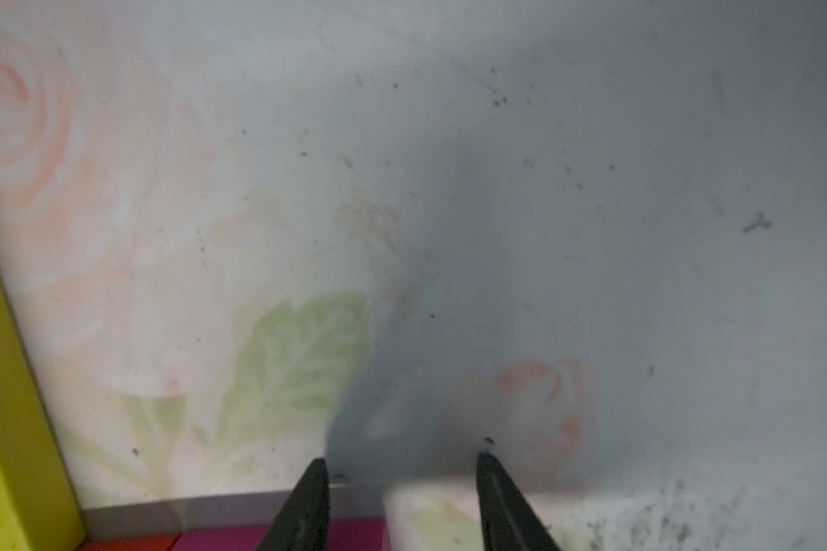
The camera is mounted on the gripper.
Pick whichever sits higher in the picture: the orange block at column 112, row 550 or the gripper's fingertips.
the gripper's fingertips
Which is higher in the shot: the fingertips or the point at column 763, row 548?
the fingertips
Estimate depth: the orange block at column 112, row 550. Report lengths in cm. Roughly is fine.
10cm
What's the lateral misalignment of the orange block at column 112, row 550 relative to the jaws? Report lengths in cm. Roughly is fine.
8cm left
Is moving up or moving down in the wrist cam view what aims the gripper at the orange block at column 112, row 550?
down
